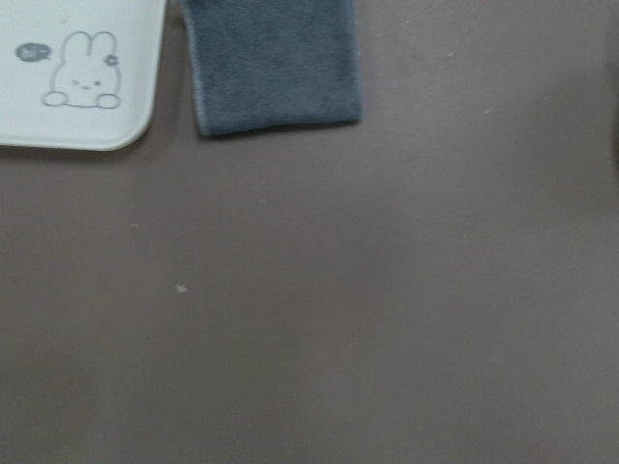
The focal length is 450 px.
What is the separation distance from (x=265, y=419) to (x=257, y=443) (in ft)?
0.055

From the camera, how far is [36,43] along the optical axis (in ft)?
1.146

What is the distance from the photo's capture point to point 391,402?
1.006ft

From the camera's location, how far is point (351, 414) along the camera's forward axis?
30.6cm

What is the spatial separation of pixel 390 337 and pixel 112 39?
309 millimetres

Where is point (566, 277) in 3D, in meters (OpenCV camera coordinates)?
(0.180, 0.033, 0.315)

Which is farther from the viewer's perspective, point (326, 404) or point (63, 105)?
point (63, 105)

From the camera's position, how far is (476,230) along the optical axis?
32.1 centimetres

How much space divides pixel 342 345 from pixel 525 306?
0.429 feet

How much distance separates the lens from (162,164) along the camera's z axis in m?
0.335

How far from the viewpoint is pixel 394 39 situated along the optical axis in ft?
1.123

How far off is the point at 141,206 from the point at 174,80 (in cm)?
10.0

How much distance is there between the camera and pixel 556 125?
33.1 centimetres

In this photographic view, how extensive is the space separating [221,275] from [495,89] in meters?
0.246

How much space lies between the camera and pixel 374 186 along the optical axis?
328 millimetres

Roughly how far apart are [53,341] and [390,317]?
24.0 centimetres

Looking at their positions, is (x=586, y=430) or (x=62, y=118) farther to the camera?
(x=62, y=118)

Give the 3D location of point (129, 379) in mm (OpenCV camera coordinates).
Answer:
(-128, 105, 314)

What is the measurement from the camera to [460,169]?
1.076 feet

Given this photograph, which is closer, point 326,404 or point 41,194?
point 326,404

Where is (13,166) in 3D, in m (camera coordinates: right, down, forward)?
(-0.226, -0.048, 0.338)
